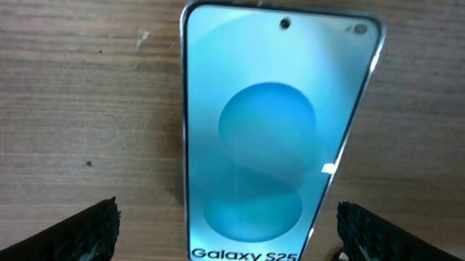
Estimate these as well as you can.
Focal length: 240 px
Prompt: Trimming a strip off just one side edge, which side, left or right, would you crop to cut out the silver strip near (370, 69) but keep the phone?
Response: right

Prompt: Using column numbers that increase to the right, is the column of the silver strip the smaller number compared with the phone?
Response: no

